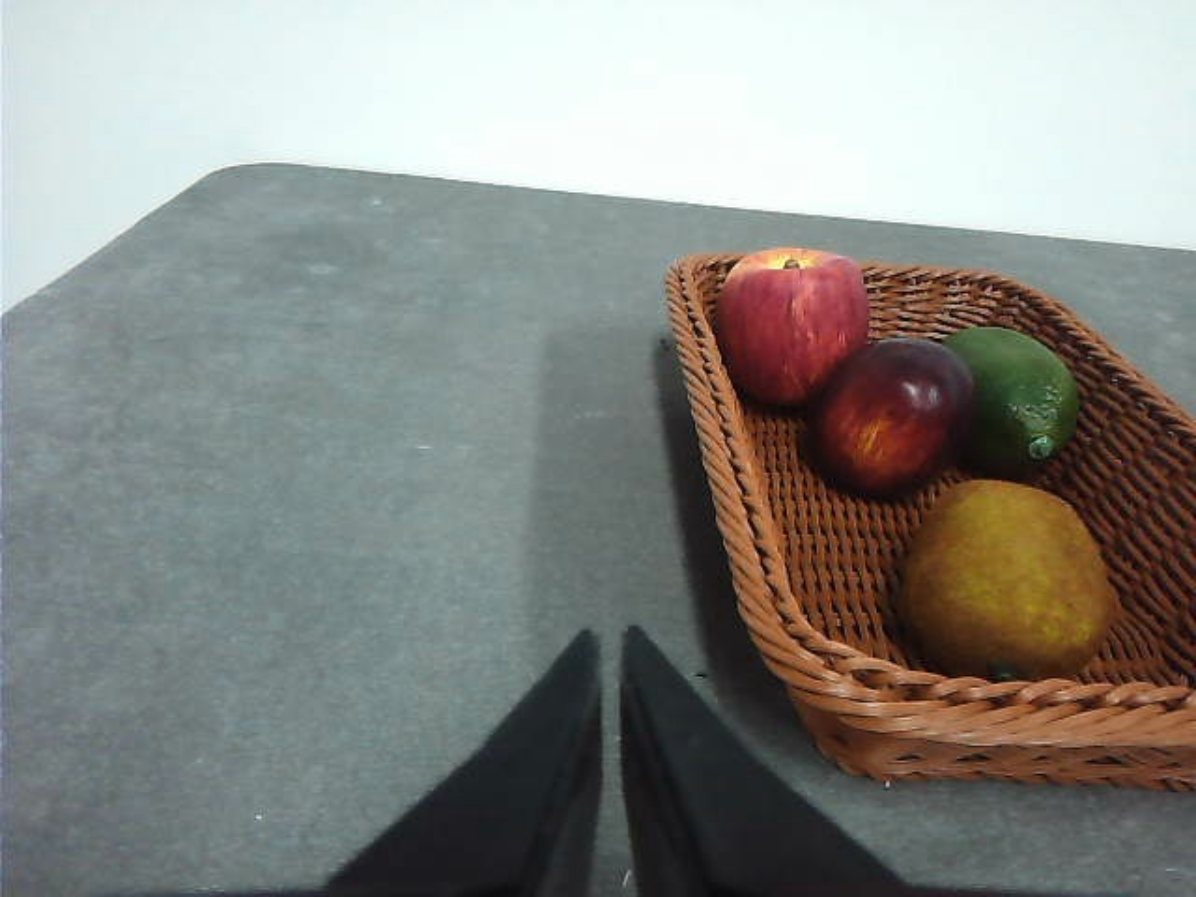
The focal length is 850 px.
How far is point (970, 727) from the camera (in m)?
0.20
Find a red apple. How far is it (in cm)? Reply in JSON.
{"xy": [791, 316], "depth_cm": 36.5}
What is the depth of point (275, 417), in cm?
37.8
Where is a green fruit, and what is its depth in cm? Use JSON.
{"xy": [1028, 397], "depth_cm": 34.4}
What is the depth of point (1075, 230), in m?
0.74
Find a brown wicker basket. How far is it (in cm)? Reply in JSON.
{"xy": [815, 552], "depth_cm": 31.9}
